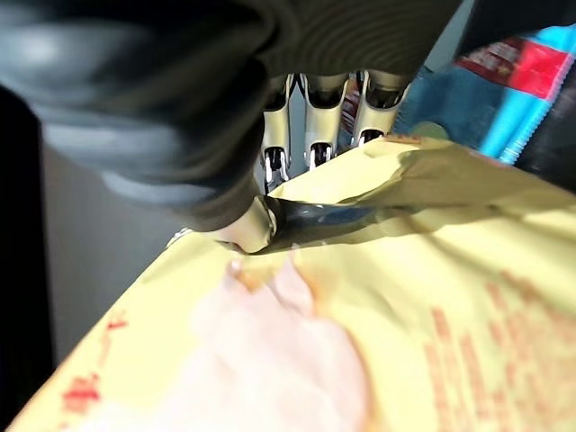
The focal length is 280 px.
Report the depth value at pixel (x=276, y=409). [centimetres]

It's about 7.3 cm away.

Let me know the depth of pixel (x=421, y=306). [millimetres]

Estimated at 85 mm.

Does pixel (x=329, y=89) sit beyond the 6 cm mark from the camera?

Yes

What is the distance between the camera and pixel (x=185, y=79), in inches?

It's about 1.8 in away.

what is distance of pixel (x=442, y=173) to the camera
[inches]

It's roughly 4.7 in from the lens.

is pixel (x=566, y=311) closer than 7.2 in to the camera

Yes

